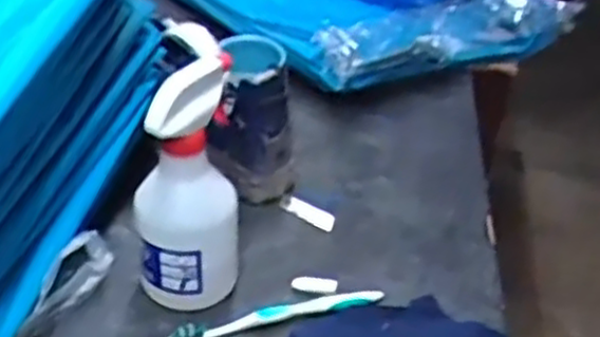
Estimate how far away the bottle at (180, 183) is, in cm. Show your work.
Opposite edges: (186, 21), (186, 311)
Real size ≈ 22.0 cm
Size in pixels = 311 − 21 = 290 px
Focal length ≈ 790 px
Distance = focal length × real size ÷ size in pixels = 790 × 22.0 ÷ 290 = 59.9 cm
